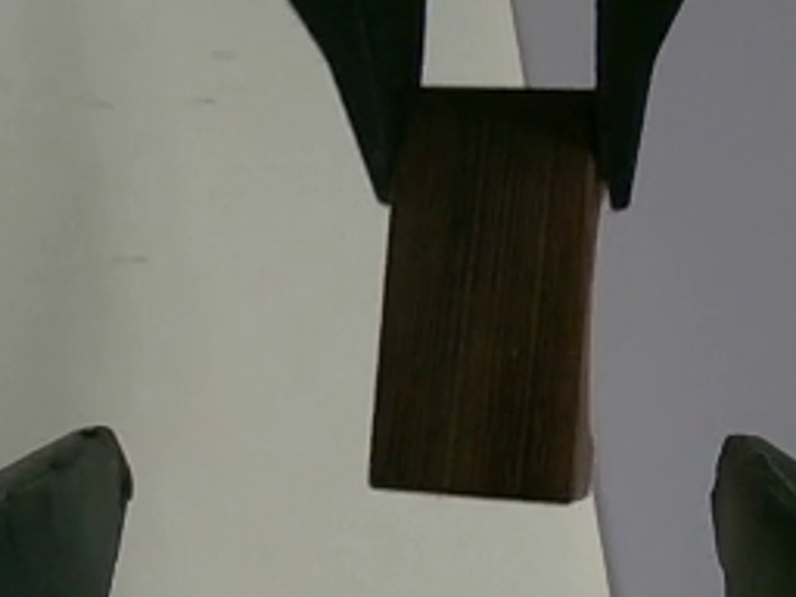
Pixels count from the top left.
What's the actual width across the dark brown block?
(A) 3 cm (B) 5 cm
A
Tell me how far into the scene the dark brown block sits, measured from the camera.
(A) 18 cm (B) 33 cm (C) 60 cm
A
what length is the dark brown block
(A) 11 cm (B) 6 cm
B
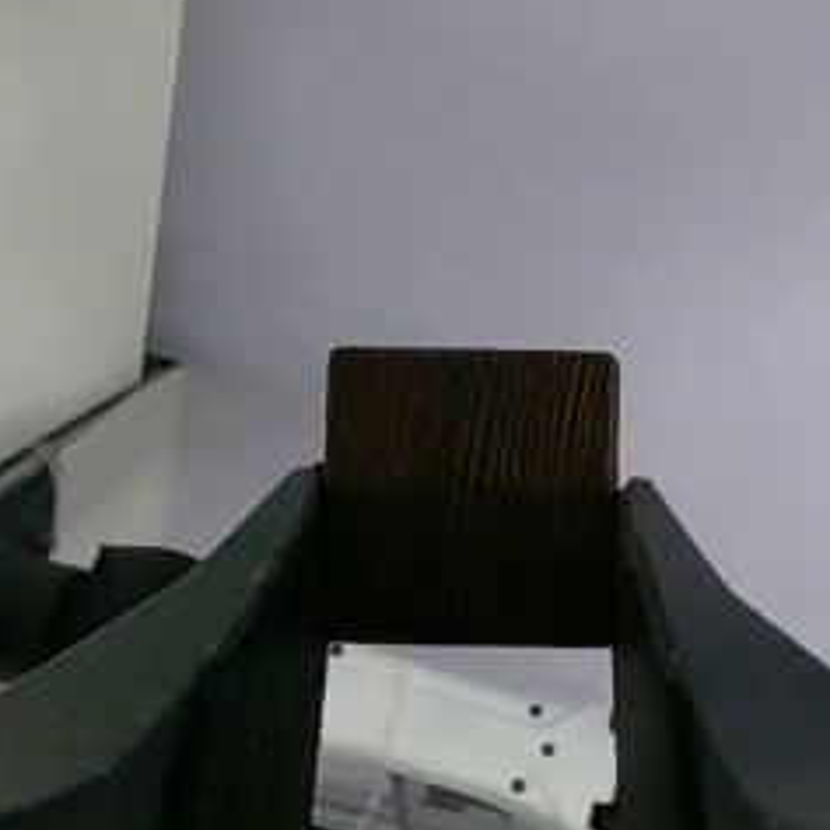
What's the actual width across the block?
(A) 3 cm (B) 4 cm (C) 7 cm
A
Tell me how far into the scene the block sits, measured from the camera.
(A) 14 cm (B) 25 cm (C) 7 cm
A
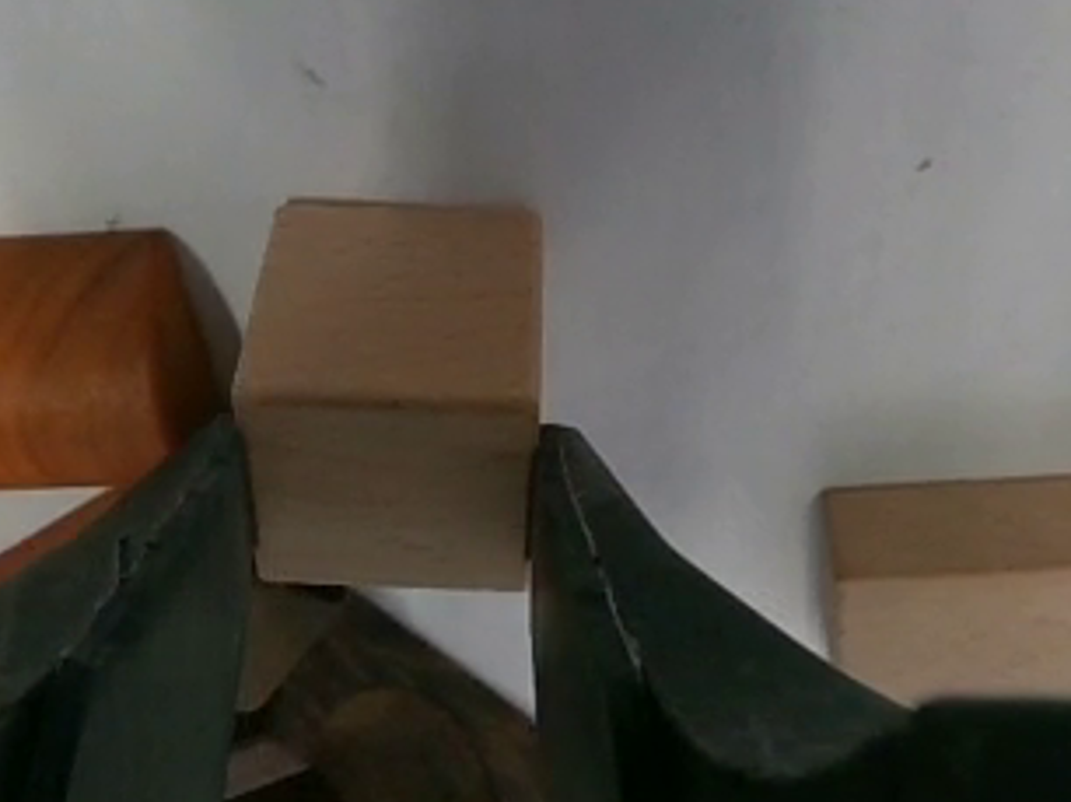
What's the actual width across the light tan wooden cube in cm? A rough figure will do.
3 cm
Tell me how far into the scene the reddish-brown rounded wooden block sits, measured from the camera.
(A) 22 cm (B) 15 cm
B
